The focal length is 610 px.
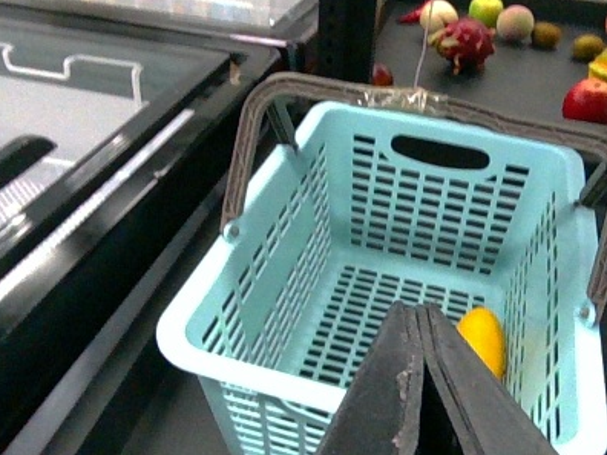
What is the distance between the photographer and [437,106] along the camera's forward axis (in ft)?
1.372

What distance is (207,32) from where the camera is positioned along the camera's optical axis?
3.035 ft

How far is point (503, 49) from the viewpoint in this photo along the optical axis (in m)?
1.366

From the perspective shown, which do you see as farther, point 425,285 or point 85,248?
point 425,285

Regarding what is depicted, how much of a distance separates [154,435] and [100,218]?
201 millimetres

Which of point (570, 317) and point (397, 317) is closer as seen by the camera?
point (397, 317)

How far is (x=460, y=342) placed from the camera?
84 mm

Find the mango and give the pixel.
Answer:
[483,339]

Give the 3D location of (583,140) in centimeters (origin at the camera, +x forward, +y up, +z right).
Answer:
(39.9, 5.9, 19.0)

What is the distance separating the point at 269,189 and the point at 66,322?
0.197 m

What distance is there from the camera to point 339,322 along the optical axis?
2.201ft

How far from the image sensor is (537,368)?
0.477m

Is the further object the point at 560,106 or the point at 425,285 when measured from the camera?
the point at 560,106

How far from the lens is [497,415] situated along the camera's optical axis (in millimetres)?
70

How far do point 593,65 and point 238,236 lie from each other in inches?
40.20

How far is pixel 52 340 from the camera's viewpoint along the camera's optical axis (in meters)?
0.499

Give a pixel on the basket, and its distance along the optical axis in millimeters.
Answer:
[321,233], 698 millimeters

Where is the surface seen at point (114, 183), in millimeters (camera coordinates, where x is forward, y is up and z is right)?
(652, 47, -196)

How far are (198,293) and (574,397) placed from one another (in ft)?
0.852
